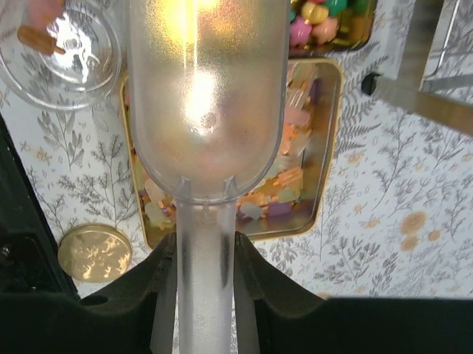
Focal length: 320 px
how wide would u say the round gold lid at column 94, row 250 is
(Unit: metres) It measures about 0.081 m.
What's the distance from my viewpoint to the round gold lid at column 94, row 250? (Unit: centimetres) Around 37.0 cm.
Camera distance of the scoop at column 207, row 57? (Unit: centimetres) The scoop at column 207, row 57 sits about 10.7 cm away.
